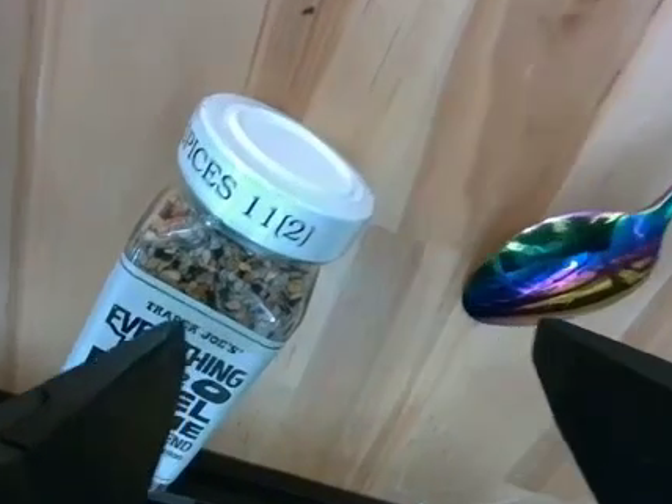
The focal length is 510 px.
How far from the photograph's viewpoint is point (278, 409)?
184 mm

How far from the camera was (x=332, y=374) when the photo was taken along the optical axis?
175 mm

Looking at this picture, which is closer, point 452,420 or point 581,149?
point 581,149

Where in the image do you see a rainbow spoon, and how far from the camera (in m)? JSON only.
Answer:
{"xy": [569, 266], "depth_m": 0.134}

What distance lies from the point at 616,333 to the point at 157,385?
0.139 metres

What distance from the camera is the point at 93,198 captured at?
14.5 centimetres

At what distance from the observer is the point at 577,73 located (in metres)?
0.125

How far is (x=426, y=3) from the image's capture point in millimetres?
118

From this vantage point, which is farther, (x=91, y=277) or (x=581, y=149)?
(x=91, y=277)

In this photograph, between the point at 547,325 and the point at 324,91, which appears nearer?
the point at 547,325

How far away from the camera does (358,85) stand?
5.02 inches

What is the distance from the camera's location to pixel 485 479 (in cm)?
19.8

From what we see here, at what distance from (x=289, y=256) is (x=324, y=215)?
13mm

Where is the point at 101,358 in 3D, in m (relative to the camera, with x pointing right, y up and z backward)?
(-0.039, -0.018, -0.083)

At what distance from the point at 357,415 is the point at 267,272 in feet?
0.289

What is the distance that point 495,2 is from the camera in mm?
118

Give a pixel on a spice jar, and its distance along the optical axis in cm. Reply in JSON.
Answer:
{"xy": [220, 278], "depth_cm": 11.7}

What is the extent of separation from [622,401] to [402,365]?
92 mm

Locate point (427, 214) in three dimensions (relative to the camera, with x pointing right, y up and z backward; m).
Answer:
(0.026, 0.011, -0.144)
